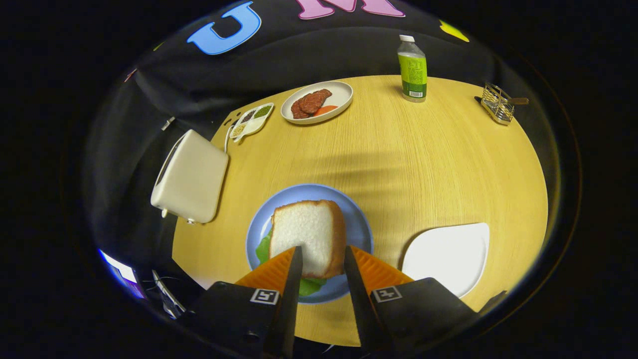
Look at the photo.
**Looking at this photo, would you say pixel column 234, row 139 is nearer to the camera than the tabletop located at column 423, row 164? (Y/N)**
N

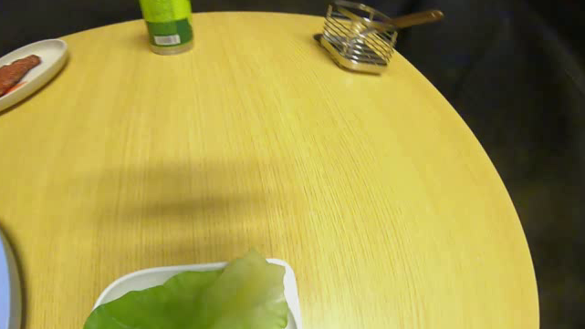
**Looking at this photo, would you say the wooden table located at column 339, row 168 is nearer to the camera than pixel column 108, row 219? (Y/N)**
N

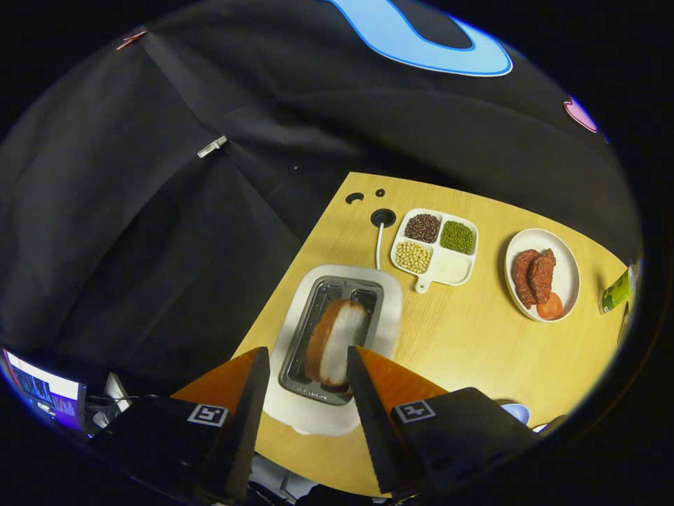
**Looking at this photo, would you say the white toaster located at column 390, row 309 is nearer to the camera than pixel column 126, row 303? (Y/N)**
Y

